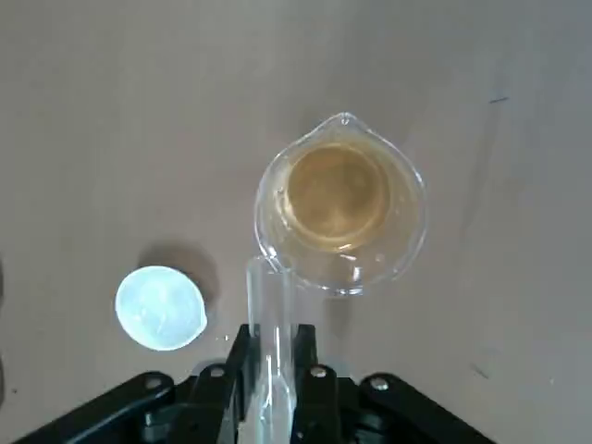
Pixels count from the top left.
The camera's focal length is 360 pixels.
[request] Tell me the distance from the viewpoint to the point at [572, 326].
[reply] 27.2 cm
[request] Which lies at a shorter distance from the camera: the point at [63, 230] or the point at [526, 21]?
[reply] the point at [526, 21]
[request] Find the depth of the little white dish at [159, 308].
[reply] 26.5 cm
[request] Roughly how far is the little white dish at [159, 308] from the point at [452, 409] in the actual scene?
[reply] 25.1 cm
[request] Could you estimate how far the point at [452, 409] is from the camera?
[reply] 29.6 cm
[request] Tell me the distance between the camera and the point at [164, 300].
[reply] 26.3 cm
[request] Estimate how far from the lens the point at [352, 236] is.
[reply] 24.0 cm
[request] Estimate the distance that separates the point at [352, 236] and the point at [164, 300].
[reply] 14.5 cm
